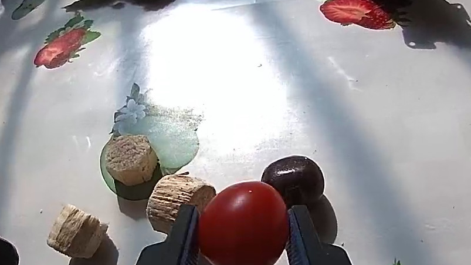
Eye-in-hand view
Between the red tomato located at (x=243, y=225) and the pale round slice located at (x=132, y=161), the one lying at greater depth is the pale round slice.
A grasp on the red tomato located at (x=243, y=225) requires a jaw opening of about 3 cm.
